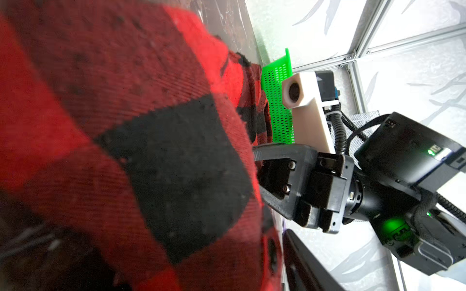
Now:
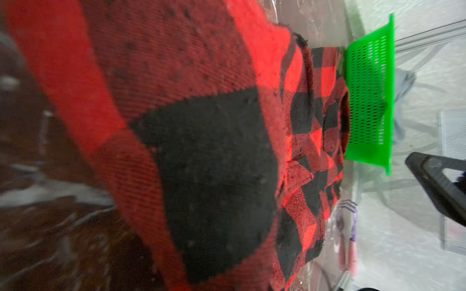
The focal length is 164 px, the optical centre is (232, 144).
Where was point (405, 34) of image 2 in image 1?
[295, 65]
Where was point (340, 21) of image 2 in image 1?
[253, 47]
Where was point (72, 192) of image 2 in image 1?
out of view
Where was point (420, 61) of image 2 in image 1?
hidden
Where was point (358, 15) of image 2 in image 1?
[264, 46]
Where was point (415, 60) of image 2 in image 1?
hidden
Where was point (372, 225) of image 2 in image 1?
hidden
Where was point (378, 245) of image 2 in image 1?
[301, 232]
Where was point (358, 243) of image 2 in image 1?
hidden
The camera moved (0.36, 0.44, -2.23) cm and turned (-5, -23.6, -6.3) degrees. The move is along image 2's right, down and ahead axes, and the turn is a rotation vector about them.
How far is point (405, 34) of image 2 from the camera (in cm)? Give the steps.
In image 1: (295, 65)
Lens distortion: small, but non-square pixels can throw off triangulation
Depth: about 55.6 cm
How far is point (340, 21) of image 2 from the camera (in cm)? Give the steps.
In image 1: (253, 47)
Lens distortion: small, but non-square pixels can throw off triangulation
Depth: about 36.0 cm
